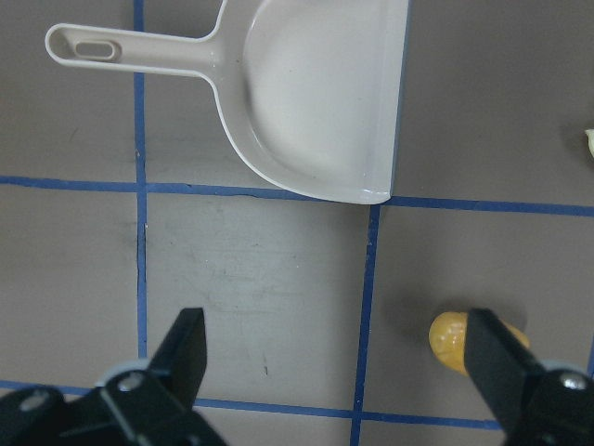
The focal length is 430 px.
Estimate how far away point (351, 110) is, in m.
0.42
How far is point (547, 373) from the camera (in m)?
0.10
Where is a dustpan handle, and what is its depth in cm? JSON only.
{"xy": [75, 45], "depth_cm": 36.5}
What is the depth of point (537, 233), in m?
0.43
